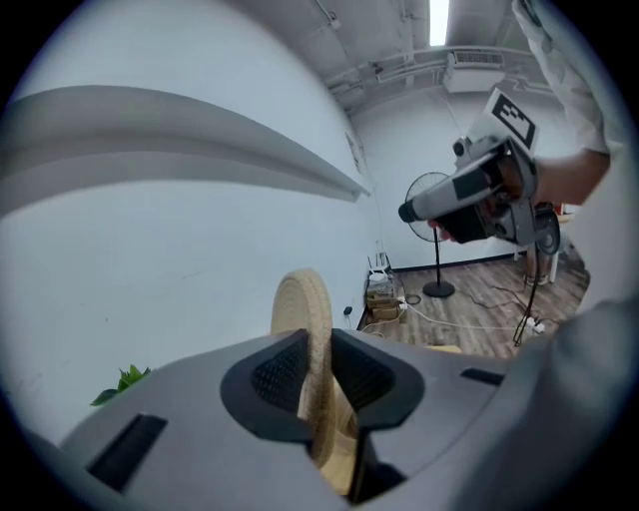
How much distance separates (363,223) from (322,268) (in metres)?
1.42

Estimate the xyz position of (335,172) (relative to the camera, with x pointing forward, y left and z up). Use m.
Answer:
(1.077, -0.123, 0.650)

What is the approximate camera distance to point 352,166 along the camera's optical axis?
151.0cm

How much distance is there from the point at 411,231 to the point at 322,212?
1920 mm

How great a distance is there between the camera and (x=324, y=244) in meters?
1.03

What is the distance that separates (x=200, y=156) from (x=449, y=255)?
3.08 m

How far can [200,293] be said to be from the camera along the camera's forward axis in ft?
1.15

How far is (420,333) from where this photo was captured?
115.5 centimetres

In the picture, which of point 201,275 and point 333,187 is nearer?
point 201,275

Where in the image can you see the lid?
(306, 303)

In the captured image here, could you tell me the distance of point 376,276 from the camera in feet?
5.82

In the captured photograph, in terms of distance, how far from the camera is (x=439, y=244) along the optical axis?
2097 mm

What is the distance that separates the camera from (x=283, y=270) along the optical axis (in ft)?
2.15

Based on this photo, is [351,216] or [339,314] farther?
[351,216]

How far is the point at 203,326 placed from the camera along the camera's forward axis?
1.114 feet

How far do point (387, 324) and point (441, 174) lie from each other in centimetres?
177.0

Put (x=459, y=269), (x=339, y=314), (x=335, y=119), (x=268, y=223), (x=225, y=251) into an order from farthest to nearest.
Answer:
(x=459, y=269) > (x=335, y=119) > (x=339, y=314) > (x=268, y=223) > (x=225, y=251)

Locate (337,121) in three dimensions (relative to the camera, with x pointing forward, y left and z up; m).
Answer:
(1.397, -0.206, 1.564)
